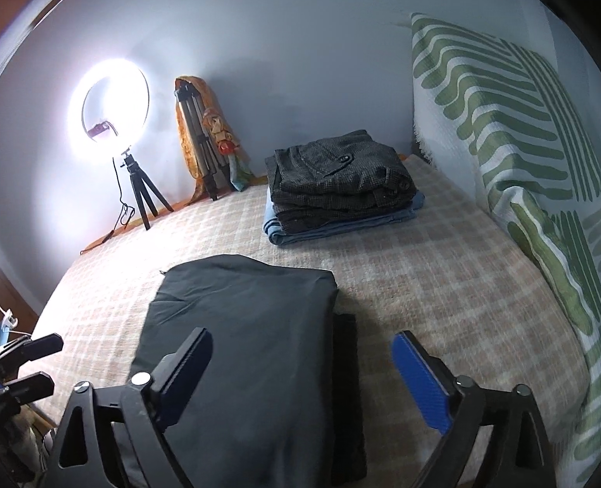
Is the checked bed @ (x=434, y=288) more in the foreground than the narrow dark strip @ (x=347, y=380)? no
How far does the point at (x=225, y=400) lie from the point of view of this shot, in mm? ~160 mm
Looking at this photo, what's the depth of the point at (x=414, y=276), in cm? ~25.2 cm
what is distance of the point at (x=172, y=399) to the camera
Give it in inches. ~2.4 in
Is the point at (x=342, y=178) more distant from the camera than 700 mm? no
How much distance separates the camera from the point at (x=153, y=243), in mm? ~463 mm
